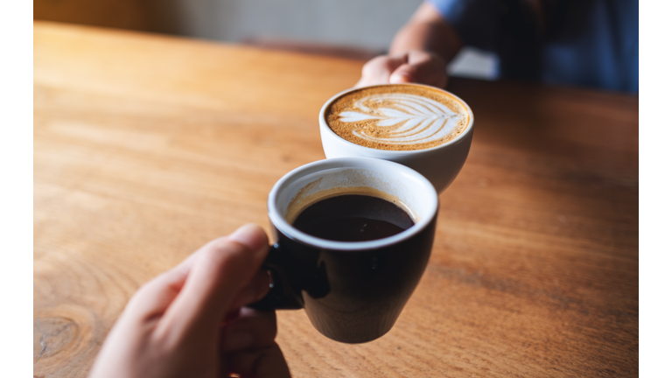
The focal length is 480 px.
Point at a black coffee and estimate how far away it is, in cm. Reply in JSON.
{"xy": [353, 219], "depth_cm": 27.9}
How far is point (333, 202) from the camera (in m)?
0.28
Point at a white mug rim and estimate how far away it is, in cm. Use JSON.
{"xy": [347, 245], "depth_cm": 22.0}
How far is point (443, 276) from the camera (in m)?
0.36
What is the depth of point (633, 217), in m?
0.40
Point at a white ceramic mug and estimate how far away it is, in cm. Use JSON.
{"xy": [416, 159], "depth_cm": 28.5}
